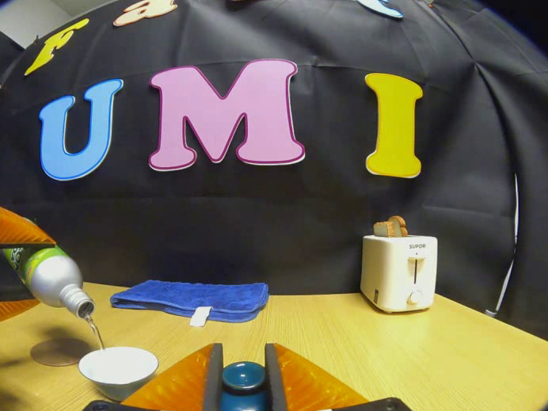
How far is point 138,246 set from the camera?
594 mm

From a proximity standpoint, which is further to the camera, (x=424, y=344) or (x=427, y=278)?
(x=427, y=278)

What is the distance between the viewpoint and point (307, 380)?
86mm

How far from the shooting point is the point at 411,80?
20.85 inches

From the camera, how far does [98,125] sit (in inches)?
21.78

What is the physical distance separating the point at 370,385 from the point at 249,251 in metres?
0.455

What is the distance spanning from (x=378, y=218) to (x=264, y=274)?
32.5 cm

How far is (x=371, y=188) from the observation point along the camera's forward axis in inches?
22.73

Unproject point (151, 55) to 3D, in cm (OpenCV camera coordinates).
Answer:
(-32.9, -51.7, 55.6)

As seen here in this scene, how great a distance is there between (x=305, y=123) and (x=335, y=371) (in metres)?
0.548

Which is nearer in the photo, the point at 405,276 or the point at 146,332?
the point at 146,332

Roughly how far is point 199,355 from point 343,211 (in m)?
0.535

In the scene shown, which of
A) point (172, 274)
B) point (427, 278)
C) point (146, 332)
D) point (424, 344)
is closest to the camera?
point (424, 344)

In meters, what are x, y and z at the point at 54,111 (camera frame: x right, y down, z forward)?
(-0.673, -0.384, 0.526)

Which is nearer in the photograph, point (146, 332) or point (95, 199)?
point (146, 332)

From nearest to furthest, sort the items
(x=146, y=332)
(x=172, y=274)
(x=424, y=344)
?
(x=424, y=344) < (x=146, y=332) < (x=172, y=274)

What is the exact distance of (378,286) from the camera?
448 mm

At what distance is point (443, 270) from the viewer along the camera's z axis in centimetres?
54.1

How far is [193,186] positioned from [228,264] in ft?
0.778

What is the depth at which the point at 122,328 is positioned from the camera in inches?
13.53

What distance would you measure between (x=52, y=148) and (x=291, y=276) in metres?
0.827

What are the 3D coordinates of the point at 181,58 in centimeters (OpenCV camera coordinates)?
(-23.2, -47.3, 55.9)

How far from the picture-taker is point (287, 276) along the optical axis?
24.07 inches
